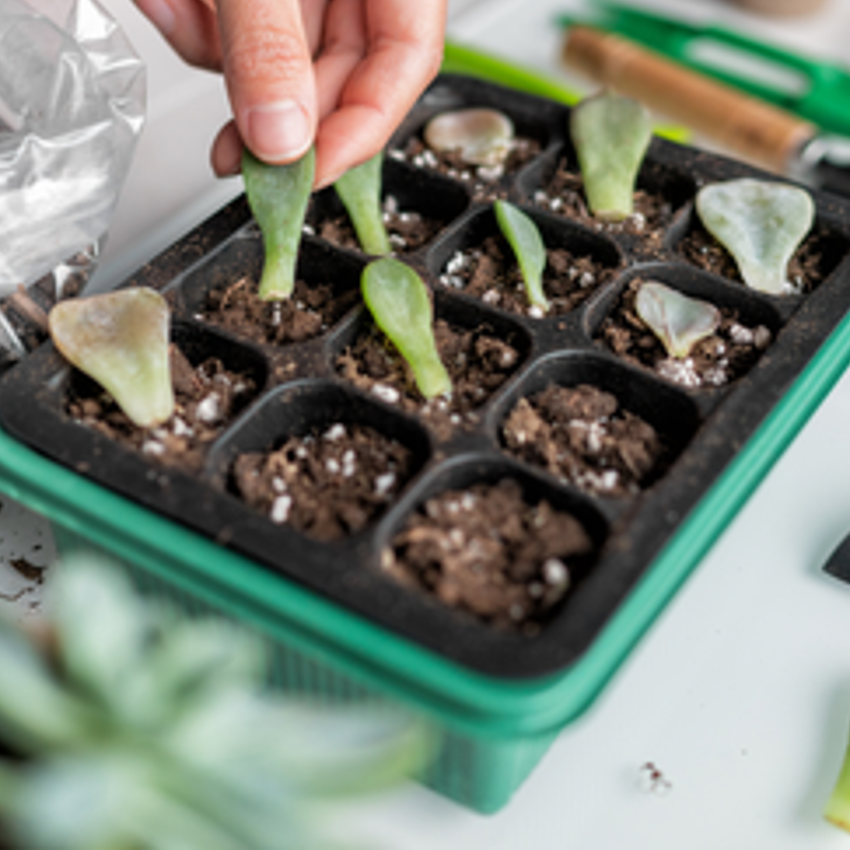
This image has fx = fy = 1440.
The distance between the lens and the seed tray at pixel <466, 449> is 0.261 meters.
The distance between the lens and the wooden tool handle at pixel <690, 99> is 0.410 meters.
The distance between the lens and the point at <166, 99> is 0.436 meters.
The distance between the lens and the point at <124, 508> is 0.245 meters.
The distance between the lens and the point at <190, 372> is 0.280 meters.
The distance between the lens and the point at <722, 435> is 0.256 meters.
